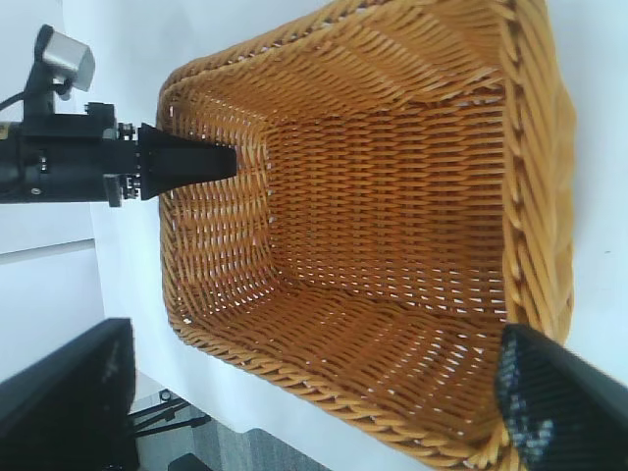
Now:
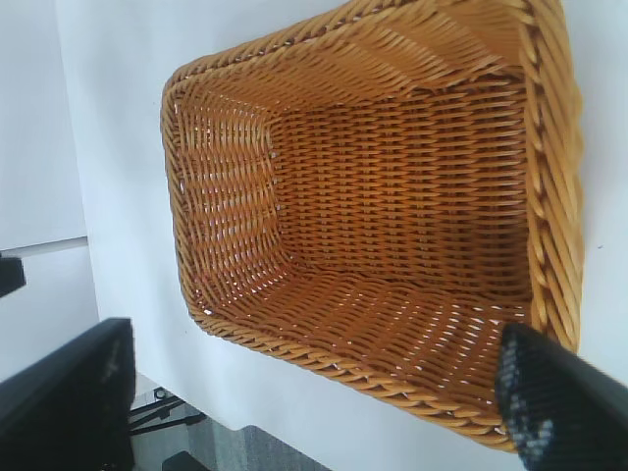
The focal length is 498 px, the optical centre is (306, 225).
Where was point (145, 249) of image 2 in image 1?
[143, 259]
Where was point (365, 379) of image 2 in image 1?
[333, 399]
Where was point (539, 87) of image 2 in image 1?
[519, 88]
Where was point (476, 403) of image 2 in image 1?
[446, 433]
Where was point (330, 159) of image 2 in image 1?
[323, 172]
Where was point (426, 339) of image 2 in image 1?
[404, 363]
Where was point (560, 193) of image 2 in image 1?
[538, 203]
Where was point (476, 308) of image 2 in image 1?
[460, 335]
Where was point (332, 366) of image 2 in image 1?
[301, 383]
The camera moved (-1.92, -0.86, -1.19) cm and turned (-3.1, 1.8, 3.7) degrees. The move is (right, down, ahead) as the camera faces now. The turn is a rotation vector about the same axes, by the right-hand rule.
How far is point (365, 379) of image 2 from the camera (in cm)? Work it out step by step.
Same point in image 1: (333, 399)
Lens distortion: small
Without the rotation = (333, 399) rotated by (3.1, -1.8, -3.7) degrees = (327, 368)
Disparity in x = 327 - 365 = -38 px
Pixels from centre = 327 - 306 = 21 px
Depth = (focal length * move right - pixels from centre * move ahead) / disparity = (498 * (-1.92) - 21 * (-1.19)) / (-38) = (-956.16 - (-24.99)) / (-38) = -931.17 / (-38) = 24.5 cm
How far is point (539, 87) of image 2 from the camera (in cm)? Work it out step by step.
Same point in image 1: (519, 88)
Lens distortion: small
Without the rotation = (519, 88) rotated by (3.1, -1.8, -3.7) degrees = (494, 47)
Disparity in x = 494 - 539 = -45 px
Pixels from centre = 494 - 306 = 188 px
Depth = (focal length * move right - pixels from centre * move ahead) / disparity = (498 * (-1.92) - 188 * (-1.19)) / (-45) = (-956.16 - (-223.72)) / (-45) = -732.44 / (-45) = 16.3 cm
